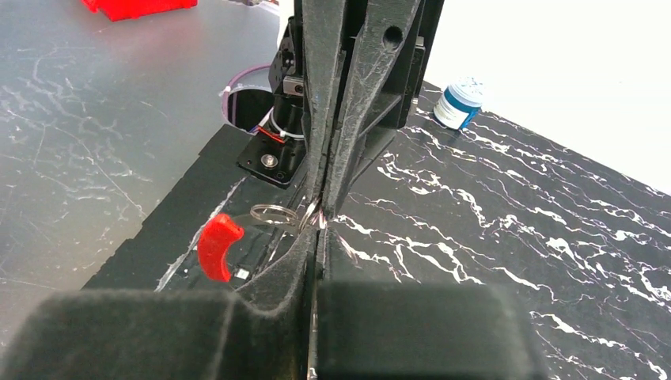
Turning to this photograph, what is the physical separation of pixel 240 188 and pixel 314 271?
12.52 inches

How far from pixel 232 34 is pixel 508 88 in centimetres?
50.3

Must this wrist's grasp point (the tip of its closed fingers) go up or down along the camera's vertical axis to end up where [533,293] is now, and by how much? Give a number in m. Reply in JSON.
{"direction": "down", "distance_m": 0.105}

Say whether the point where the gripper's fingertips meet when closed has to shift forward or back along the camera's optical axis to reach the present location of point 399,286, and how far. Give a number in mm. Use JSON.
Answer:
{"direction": "back", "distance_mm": 115}

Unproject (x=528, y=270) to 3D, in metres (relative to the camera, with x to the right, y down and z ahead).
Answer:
(0.249, 0.099, 0.439)

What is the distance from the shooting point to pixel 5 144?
346mm

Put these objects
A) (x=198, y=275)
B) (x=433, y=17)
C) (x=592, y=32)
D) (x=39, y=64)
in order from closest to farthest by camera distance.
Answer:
(x=433, y=17) → (x=198, y=275) → (x=39, y=64) → (x=592, y=32)

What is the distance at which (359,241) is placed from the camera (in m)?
0.394

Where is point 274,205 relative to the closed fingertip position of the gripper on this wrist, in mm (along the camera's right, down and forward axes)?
(-63, -4, 242)

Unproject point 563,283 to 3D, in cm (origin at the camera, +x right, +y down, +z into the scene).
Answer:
(29.7, 11.6, 44.2)

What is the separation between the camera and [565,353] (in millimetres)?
381

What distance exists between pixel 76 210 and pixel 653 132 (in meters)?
0.877

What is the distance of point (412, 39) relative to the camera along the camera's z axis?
0.518 ft

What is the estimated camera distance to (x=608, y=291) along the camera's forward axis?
1.497ft

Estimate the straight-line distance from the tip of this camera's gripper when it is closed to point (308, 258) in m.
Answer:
0.046

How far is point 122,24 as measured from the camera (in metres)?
0.506

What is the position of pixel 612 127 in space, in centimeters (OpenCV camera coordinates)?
(51.0, -12.1, 62.6)

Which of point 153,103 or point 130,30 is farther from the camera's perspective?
point 130,30

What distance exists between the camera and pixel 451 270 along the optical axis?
0.405 m

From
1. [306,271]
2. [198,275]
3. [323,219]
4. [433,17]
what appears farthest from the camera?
[198,275]

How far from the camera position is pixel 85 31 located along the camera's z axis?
477mm

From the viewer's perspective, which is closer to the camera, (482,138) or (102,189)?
(102,189)

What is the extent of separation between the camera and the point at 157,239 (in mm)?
329

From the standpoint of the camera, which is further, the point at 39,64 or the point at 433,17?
the point at 39,64

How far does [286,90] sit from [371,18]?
0.233 m

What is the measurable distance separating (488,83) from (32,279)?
0.704 m

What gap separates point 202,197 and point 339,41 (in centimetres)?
27.8
